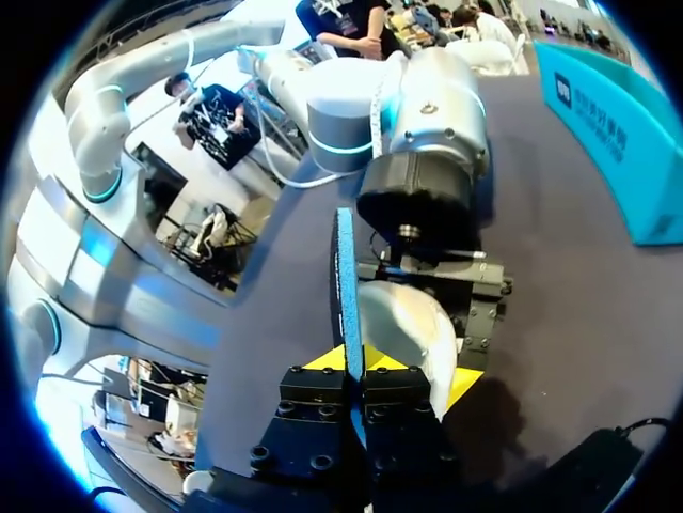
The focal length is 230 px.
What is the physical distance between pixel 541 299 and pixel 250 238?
7.930 feet

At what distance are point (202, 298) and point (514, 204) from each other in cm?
83.7

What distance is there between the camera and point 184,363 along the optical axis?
53.9 centimetres

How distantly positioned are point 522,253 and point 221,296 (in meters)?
0.86

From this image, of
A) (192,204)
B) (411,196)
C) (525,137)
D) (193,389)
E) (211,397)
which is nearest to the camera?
(411,196)

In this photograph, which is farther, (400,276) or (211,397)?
(211,397)

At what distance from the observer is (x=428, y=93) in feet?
0.52

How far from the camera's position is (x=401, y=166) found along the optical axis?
0.11 m

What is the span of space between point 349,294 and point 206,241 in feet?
6.63

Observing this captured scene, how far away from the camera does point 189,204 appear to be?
2.12 m

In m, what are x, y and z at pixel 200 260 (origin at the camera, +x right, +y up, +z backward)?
(-1.458, 0.024, -1.730)

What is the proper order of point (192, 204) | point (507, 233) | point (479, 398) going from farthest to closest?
point (192, 204) → point (507, 233) → point (479, 398)

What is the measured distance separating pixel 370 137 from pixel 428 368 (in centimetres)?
25.5

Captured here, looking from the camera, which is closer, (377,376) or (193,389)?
(377,376)

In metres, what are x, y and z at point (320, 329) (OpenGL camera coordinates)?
(-0.043, -0.081, -0.261)

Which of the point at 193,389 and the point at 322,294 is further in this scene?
the point at 193,389

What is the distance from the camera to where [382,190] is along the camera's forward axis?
108 millimetres

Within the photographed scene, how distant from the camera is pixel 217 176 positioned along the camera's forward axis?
237.8cm

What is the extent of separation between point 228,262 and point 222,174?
1287mm

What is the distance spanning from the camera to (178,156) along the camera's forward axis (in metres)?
1.81

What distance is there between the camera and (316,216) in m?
0.39

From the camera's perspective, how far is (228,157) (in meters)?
1.24

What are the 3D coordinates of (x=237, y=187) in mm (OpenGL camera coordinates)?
(-1670, 1055, -2712)
